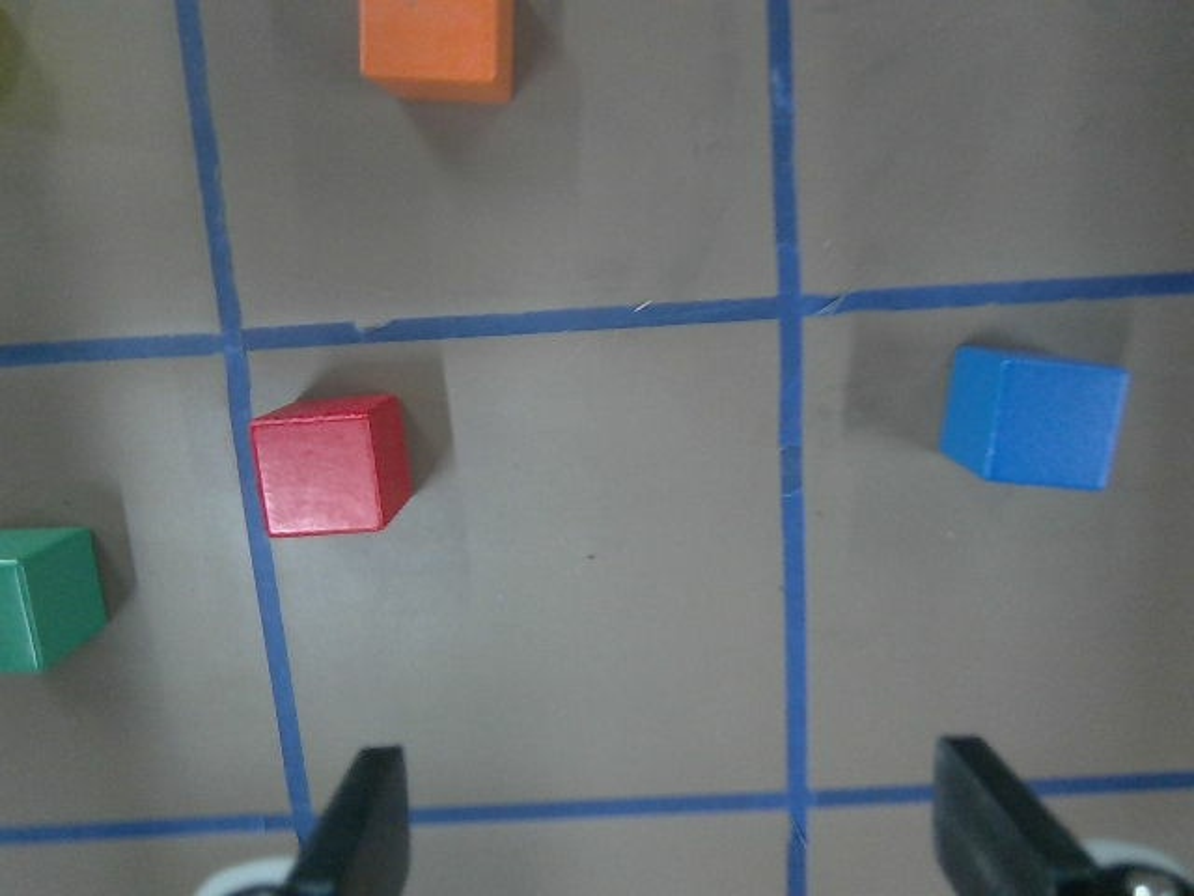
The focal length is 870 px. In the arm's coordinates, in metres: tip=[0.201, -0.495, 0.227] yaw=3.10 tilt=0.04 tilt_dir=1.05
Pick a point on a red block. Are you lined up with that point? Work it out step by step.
Red block: at (333, 465)
Where the gripper would land: (637, 499)
Gap right in the image ≈ -0.121 m
Gap up in the image ≈ 0.026 m
Image right, in the arm's axes = (cos(yaw), sin(yaw)) = (cos(3.10), sin(3.10)) = (-0.999, 0.042)
Image up, in the arm's axes = (-sin(yaw), cos(yaw)) = (-0.042, -0.999)
Move = gap right · image right + gap up · image up = -0.121 · (-0.999, 0.042) + 0.026 · (-0.042, -0.999) = (0.120, -0.031) m
Goal = tip + move = (0.201, -0.495) + (0.120, -0.031) = (0.321, -0.526) m
Length of the move = √(0.120² + (-0.031)²) = 0.124 m
Lined up (within 0.02 m)? 0.124 ≥ 0.02, so no
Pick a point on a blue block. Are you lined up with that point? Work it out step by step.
Blue block: at (1030, 419)
Where the gripper would land: (637, 499)
Gap right in the image ≈ 0.149 m
Gap up in the image ≈ 0.040 m
Image right, in the arm's axes = (cos(yaw), sin(yaw)) = (cos(3.10), sin(3.10)) = (-0.999, 0.042)
Image up, in the arm's axes = (-sin(yaw), cos(yaw)) = (-0.042, -0.999)
Move = gap right · image right + gap up · image up = 0.149 · (-0.999, 0.042) + 0.040 · (-0.042, -0.999) = (-0.151, -0.034) m
Goal = tip + move = (0.201, -0.495) + (-0.151, -0.034) = (0.050, -0.529) m
Length of the move = √((-0.151)² + (-0.034)²) = 0.155 m
Lined up (within 0.02 m)? 0.155 ≥ 0.02, so no
